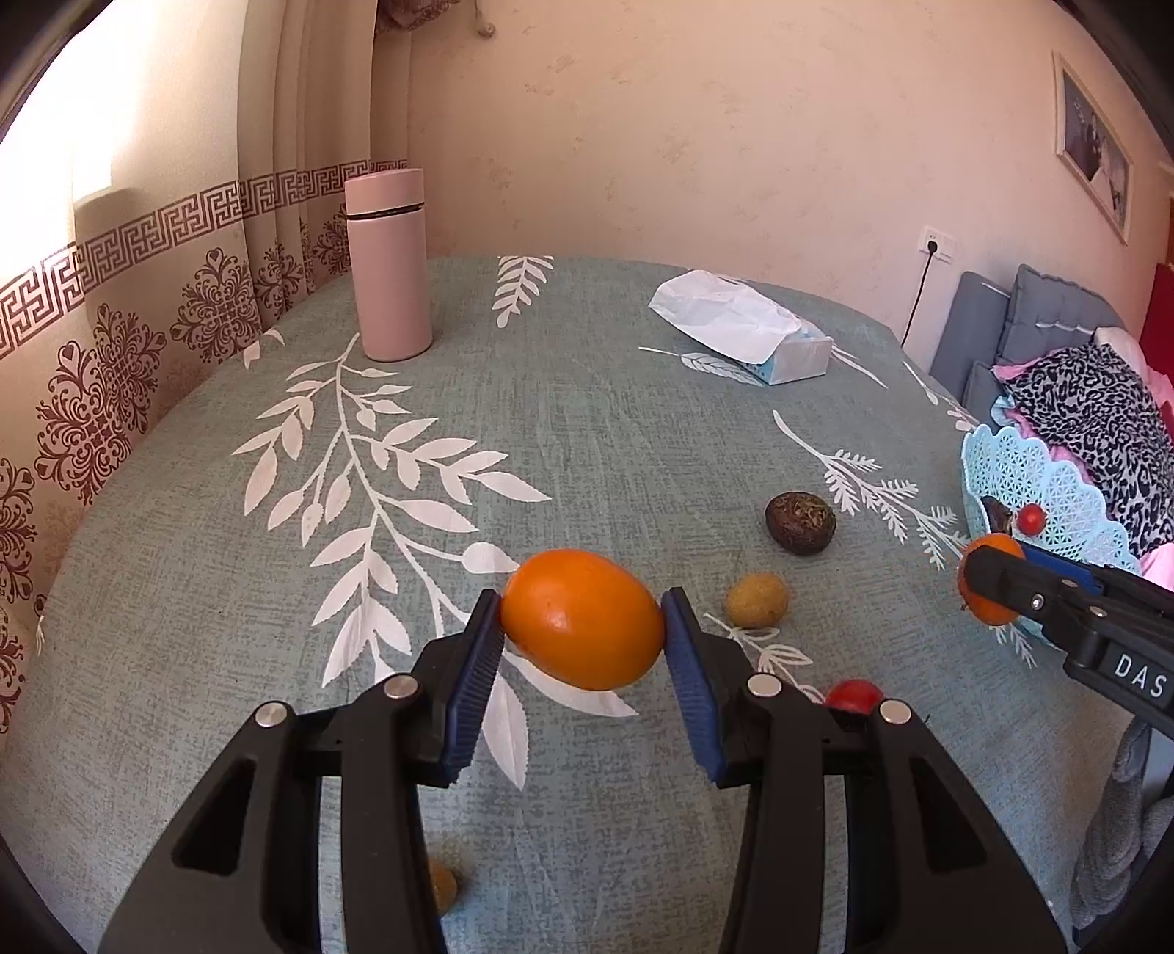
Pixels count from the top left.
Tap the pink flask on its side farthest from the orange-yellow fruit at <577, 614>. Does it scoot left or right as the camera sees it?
right
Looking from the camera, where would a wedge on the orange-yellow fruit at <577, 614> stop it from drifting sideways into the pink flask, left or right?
left
